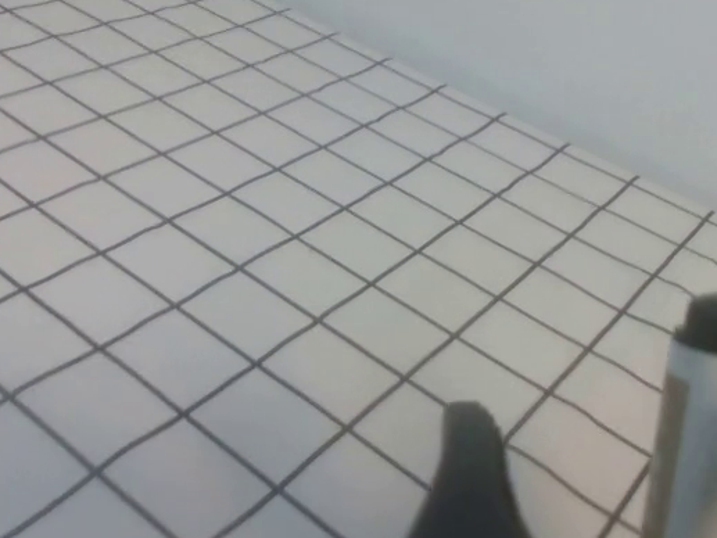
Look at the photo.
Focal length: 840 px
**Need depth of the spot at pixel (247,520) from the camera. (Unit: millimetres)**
283 millimetres

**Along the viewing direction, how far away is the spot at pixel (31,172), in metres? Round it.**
0.41 metres

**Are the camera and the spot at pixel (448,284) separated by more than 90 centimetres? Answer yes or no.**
no

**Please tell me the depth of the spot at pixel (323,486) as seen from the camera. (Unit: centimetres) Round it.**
30 centimetres

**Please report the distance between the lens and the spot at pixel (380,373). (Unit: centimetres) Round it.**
35 centimetres

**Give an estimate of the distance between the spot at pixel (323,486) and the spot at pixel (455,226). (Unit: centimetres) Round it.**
18 centimetres

